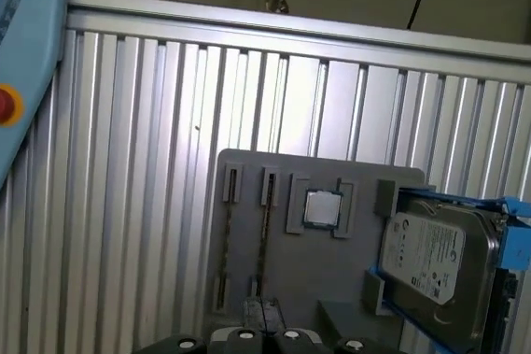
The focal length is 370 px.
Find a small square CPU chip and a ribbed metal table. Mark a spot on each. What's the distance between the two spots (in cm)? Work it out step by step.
Small square CPU chip: at (321, 209), depth ≈ 35.6 cm
Ribbed metal table: at (139, 166), depth ≈ 36.8 cm
Gap across the image ≈ 18.4 cm
Depth gap = 36.8 − 35.6 = 1.2 cm
Distance = √(gap across the image² + depth gap²) = √(18.4² + 1.2²) = 18.4 cm
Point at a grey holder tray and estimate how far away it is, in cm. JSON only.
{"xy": [308, 286], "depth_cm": 37.6}
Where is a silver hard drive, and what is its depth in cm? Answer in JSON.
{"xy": [427, 254], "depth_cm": 28.9}
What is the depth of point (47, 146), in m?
0.364
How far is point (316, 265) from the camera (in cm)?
37.4
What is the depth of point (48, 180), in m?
0.371
